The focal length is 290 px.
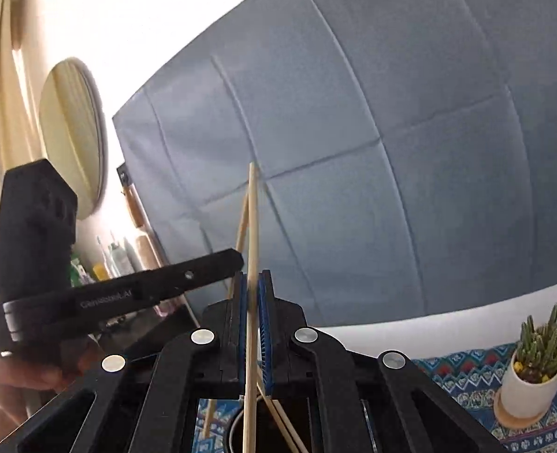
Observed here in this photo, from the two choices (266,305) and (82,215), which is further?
(82,215)

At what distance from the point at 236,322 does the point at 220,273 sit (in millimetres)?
91

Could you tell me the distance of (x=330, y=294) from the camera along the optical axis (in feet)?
1.648

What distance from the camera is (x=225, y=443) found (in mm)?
165

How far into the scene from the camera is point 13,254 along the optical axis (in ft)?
0.333

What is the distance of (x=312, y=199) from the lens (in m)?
0.453

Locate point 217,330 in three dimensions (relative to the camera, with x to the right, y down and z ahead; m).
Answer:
(-0.019, 0.034, 0.086)

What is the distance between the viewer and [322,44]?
1.157ft

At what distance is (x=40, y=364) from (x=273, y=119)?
432mm

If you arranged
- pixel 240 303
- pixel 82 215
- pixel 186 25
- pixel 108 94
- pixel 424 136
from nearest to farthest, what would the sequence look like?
pixel 240 303 → pixel 424 136 → pixel 186 25 → pixel 108 94 → pixel 82 215

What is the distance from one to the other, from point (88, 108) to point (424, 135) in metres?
0.831

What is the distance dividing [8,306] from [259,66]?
44.9 centimetres

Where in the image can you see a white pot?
(533, 370)

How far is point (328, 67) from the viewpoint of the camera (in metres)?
0.364

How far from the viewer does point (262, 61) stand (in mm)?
403

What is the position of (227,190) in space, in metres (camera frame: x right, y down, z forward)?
(-0.095, -0.067, 0.526)

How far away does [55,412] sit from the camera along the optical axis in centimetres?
4.1

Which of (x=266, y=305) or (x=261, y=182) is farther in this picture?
(x=261, y=182)
